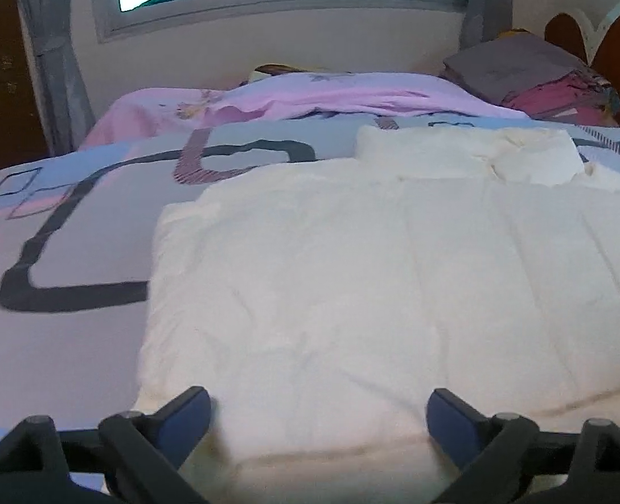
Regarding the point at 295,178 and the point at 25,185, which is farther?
the point at 25,185

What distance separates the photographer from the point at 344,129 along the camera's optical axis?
0.500 meters

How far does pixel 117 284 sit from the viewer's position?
0.268 metres

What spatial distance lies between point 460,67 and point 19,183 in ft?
5.171

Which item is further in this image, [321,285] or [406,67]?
[406,67]

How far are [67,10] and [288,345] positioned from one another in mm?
1849

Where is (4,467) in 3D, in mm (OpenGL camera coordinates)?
(-65, -43, -64)

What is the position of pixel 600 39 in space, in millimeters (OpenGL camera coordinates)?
(1159, 906, -1277)

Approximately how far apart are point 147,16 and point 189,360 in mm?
1783

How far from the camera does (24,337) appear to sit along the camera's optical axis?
22.6 centimetres

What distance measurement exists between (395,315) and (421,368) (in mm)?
32

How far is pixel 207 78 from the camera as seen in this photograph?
1.646 metres

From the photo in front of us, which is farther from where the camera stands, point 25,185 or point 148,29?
point 148,29

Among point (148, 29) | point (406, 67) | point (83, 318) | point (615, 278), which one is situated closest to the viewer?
point (615, 278)

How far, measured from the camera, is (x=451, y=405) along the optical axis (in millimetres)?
119

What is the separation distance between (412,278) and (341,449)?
4.08 inches

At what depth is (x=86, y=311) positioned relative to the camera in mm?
246

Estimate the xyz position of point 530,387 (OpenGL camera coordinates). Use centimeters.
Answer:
(9.7, -5.8, -16.3)

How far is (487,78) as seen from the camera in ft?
4.563

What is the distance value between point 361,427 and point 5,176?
570 millimetres

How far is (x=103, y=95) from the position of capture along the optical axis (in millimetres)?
1597

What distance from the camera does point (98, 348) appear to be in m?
0.219

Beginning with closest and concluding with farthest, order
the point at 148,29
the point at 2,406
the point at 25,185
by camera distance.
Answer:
the point at 2,406
the point at 25,185
the point at 148,29
